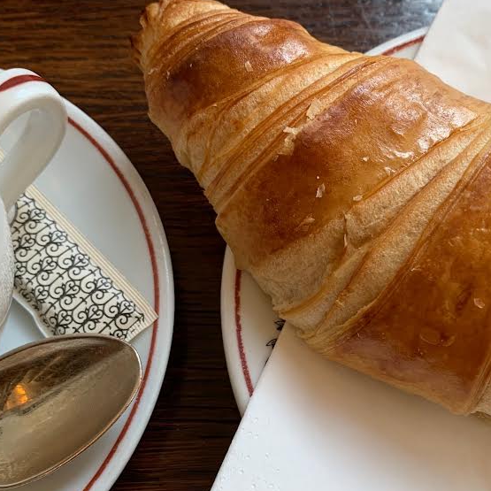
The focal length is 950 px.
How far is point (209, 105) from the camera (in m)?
0.253
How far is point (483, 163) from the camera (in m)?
0.232
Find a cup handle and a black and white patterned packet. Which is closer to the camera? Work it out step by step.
Cup handle: pixel (34, 134), depth: about 23.5 cm
Black and white patterned packet: pixel (63, 265), depth: about 25.8 cm
Comparison: 23.5 < 25.8
Answer: cup handle
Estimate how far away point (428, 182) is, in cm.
23.2
